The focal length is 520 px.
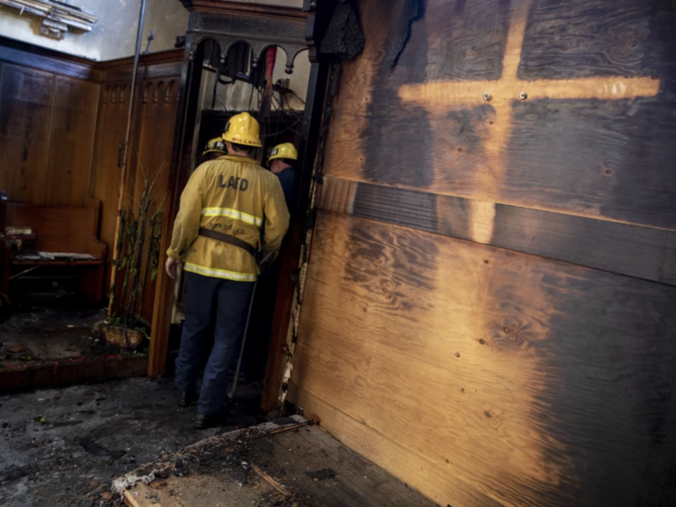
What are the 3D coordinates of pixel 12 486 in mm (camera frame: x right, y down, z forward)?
(-1874, 1344, 2979)

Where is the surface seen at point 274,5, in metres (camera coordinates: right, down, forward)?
(-0.49, -1.93, 4.04)

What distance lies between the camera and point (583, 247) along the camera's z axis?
245 cm

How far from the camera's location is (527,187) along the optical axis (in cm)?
267

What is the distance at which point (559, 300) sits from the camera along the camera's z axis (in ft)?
8.32

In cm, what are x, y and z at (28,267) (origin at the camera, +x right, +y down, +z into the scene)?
(-375, 17, 626)

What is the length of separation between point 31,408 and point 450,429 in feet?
10.4

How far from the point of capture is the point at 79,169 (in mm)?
6900

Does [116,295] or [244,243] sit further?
[116,295]

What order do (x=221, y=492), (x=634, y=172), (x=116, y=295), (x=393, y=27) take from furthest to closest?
(x=116, y=295) → (x=393, y=27) → (x=221, y=492) → (x=634, y=172)

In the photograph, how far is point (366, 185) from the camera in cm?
348

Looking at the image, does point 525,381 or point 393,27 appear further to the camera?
point 393,27

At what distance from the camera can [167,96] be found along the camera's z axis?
5.61 meters

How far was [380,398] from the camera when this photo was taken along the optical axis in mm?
3315

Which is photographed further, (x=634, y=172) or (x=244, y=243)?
(x=244, y=243)

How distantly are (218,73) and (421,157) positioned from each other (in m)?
2.31

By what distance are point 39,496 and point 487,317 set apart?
2695 millimetres

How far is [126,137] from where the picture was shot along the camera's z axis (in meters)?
6.12

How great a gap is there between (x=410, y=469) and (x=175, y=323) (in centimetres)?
326

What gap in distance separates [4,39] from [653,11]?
263 inches

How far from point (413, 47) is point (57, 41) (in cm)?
537

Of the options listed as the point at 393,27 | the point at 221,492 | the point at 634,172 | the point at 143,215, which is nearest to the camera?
the point at 634,172

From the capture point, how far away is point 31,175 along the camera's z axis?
6.56m
